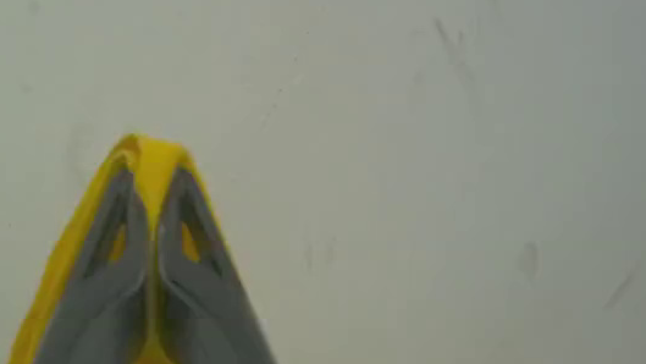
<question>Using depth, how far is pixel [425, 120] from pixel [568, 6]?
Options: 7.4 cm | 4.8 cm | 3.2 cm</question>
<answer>7.4 cm</answer>
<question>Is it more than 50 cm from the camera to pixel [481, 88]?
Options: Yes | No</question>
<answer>No</answer>
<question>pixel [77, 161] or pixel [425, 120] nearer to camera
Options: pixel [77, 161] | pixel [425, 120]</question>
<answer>pixel [77, 161]</answer>
